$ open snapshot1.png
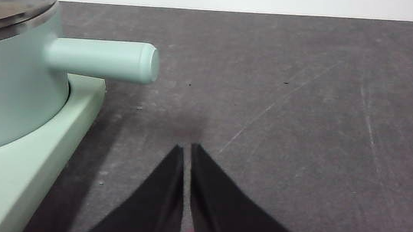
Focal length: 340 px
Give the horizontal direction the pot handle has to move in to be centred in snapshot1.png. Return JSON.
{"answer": "right"}
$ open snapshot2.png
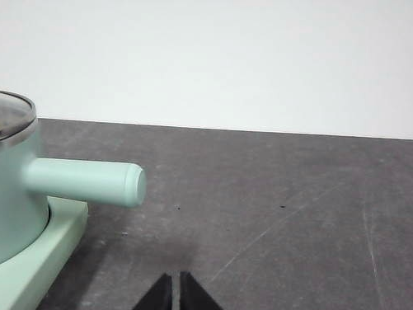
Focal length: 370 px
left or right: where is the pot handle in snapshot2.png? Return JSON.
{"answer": "left"}
